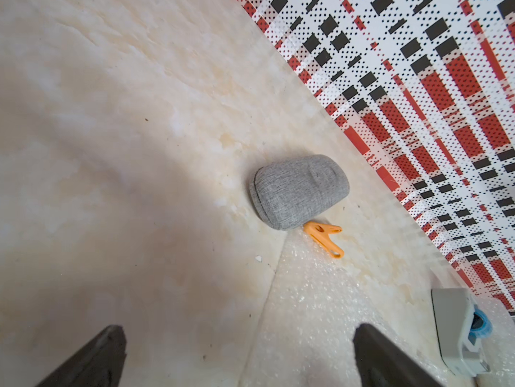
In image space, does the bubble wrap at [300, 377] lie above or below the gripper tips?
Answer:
Below.
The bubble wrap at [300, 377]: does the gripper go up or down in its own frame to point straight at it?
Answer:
down
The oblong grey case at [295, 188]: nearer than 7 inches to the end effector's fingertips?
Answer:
Yes.
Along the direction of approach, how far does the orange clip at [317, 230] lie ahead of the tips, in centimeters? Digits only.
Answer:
15.8
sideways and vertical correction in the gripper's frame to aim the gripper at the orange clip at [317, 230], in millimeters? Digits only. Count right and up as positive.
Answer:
[86, -57]
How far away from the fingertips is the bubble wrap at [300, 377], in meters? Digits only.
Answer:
0.137
